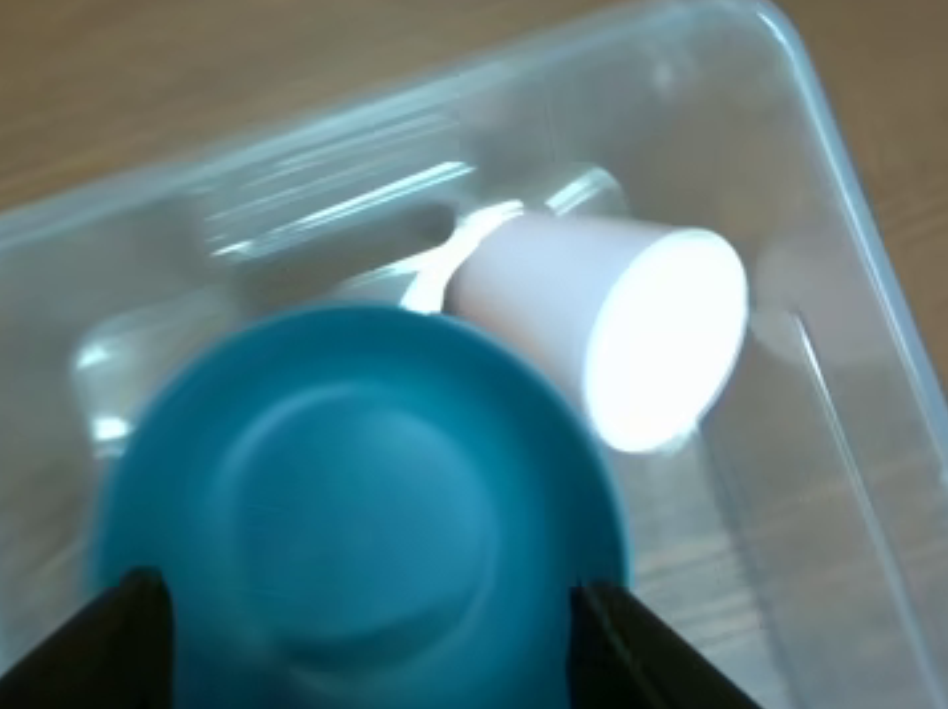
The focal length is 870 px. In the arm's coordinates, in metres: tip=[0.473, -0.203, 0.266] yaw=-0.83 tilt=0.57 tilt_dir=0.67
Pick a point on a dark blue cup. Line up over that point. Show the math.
Dark blue cup: at (359, 495)
Where the gripper would land: (345, 463)
Gap right in the image ≈ 0.005 m
Gap up in the image ≈ -0.012 m
Image right, in the arm's axes = (cos(yaw), sin(yaw)) = (cos(-0.83), sin(-0.83)) = (0.675, -0.738)
Image up, in the arm's axes = (-sin(yaw), cos(yaw)) = (0.738, 0.675)
Move = gap right * image right + gap up * image up = 0.005 * (0.675, -0.738) + (-0.012) * (0.738, 0.675) = (-0.005, -0.012) m
Target = tip + move = (0.473, -0.203) + (-0.005, -0.012) = (0.468, -0.215) m
Distance to move = sqrt((-0.005)^2 + (-0.012)^2) = 0.013 m
Lined up already (within 0.02 m)? 0.013 < 0.02, so yes
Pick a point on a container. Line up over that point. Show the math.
Container: at (819, 553)
Where the gripper would land: (345, 463)
Gap right in the image ≈ 0.205 m
Gap up in the image ≈ -0.038 m
Image right, in the arm's axes = (cos(yaw), sin(yaw)) = (cos(-0.83), sin(-0.83)) = (0.675, -0.738)
Image up, in the arm's axes = (-sin(yaw), cos(yaw)) = (0.738, 0.675)
Move = gap right * image right + gap up * image up = 0.205 * (0.675, -0.738) + (-0.038) * (0.738, 0.675) = (0.110, -0.177) m
Target = tip + move = (0.473, -0.203) + (0.110, -0.177) = (0.583, -0.380) m
Distance to move = sqrt(0.110^2 + (-0.177)^2) = 0.208 m
Lined up already (within 0.02 m)? 0.208 >= 0.02, so no
